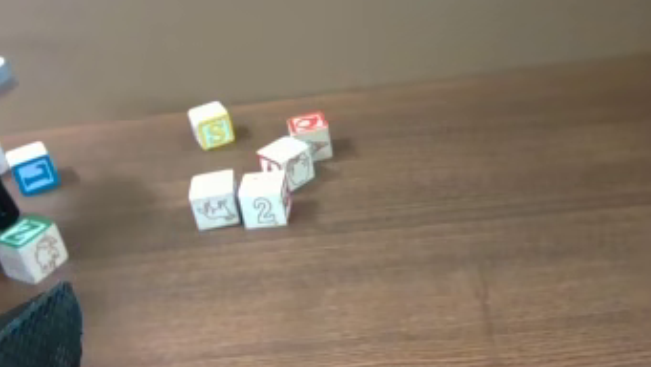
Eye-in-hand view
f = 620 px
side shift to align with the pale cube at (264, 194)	Left by 8.2cm.
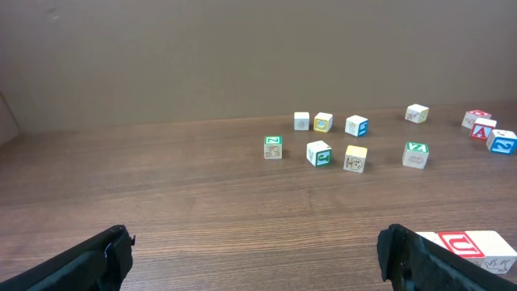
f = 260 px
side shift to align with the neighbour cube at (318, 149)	Right by 9.8cm.
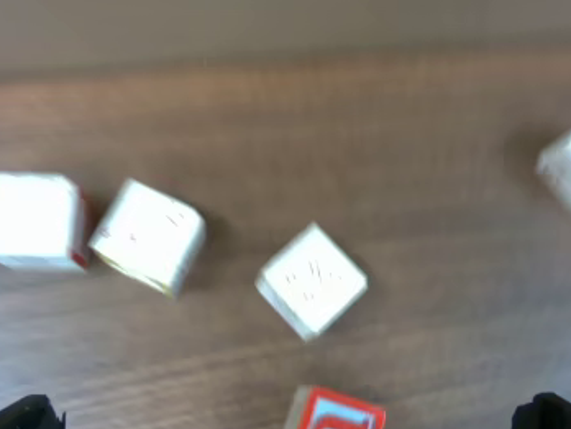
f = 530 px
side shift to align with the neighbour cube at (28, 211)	Left by 9.8cm.
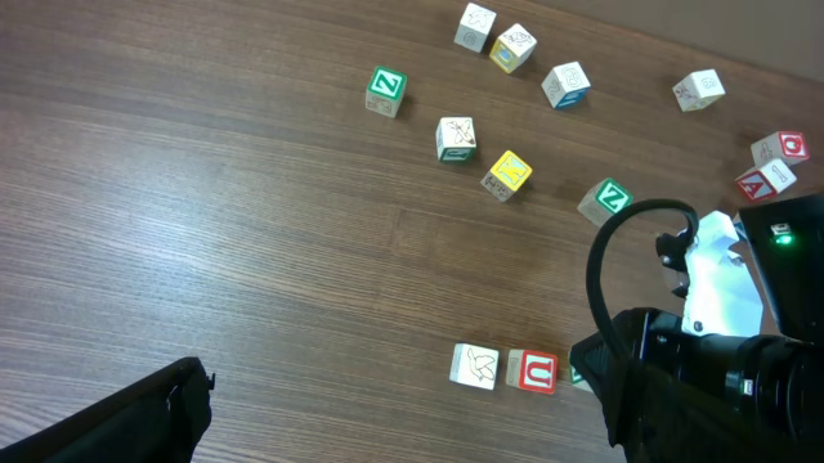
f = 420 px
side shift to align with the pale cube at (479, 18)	Right by 6.7cm.
